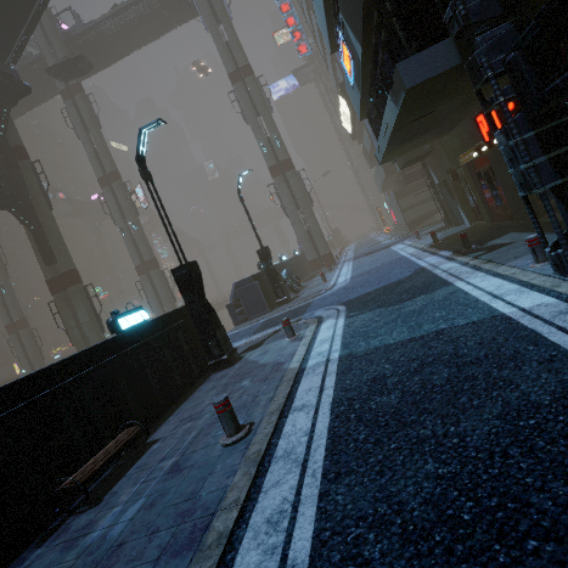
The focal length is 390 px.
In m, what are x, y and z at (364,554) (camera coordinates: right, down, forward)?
(0.56, 1.83, 2.82)

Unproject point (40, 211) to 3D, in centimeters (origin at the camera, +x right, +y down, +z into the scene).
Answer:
(-1615, -496, 2626)

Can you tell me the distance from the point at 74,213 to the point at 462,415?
84110mm

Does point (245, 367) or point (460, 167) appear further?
point (460, 167)

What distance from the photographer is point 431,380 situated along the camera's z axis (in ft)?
15.8

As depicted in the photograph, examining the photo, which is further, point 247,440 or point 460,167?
point 460,167

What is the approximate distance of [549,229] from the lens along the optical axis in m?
9.82

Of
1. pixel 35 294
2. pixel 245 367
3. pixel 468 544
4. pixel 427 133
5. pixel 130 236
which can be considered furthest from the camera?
pixel 35 294

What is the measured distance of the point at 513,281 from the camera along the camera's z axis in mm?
7188

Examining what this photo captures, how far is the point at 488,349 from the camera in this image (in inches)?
193

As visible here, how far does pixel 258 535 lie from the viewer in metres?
3.54

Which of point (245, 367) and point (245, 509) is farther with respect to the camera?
point (245, 367)

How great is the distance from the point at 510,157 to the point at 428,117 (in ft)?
23.9

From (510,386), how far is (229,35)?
3737 centimetres

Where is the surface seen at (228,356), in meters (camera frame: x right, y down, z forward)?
(-1.47, 1.90, 10.65)

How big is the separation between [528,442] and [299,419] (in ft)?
9.73

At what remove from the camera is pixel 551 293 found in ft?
19.1

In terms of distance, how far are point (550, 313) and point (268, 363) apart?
591cm

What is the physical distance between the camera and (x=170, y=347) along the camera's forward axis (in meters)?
10.0

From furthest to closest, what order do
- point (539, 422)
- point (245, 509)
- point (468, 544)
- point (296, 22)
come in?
point (296, 22), point (245, 509), point (539, 422), point (468, 544)

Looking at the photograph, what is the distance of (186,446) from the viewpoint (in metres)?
6.35

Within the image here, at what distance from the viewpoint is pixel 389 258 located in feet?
63.9

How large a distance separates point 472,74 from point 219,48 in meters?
33.3
